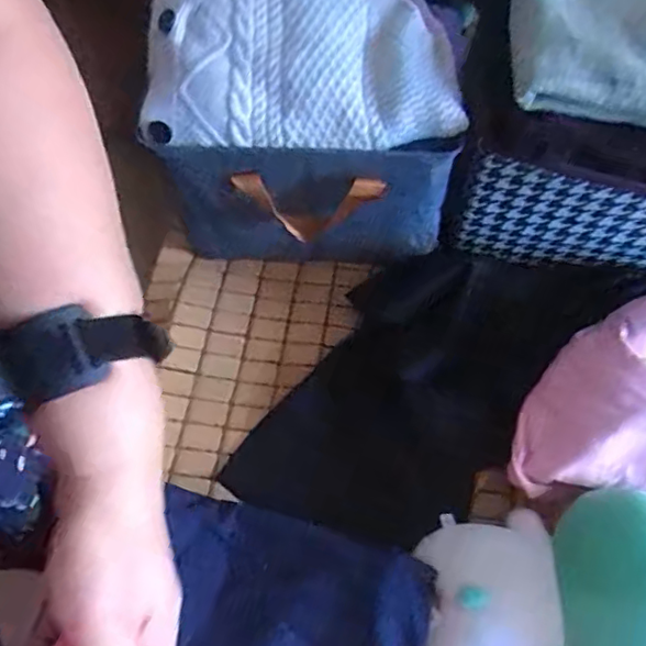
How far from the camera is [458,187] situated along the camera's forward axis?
1.883ft

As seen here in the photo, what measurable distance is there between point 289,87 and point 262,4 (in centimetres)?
7.6

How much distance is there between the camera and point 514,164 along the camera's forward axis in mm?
517

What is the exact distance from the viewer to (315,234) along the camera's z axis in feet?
1.914

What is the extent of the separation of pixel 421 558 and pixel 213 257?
1.241 ft

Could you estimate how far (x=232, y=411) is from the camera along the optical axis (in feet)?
2.062

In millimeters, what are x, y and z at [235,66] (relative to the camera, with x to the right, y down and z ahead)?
(-69, -206, 517)

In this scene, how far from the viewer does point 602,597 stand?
0.446m

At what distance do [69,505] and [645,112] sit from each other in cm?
47.3

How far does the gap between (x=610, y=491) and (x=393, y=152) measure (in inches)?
12.61

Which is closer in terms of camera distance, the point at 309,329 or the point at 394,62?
the point at 394,62

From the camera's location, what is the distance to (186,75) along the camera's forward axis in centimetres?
52.6

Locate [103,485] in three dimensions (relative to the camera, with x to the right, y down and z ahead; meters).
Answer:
(-0.093, 0.069, 0.289)

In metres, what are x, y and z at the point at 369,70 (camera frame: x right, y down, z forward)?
(0.039, -0.209, 0.525)

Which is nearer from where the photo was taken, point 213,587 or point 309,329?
point 213,587

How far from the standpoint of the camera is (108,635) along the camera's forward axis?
28.0cm

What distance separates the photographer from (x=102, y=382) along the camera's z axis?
11.46 inches

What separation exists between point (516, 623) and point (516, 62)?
16.88 inches

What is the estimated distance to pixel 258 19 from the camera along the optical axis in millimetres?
524

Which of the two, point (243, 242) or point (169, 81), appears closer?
point (169, 81)

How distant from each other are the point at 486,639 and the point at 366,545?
0.373 ft
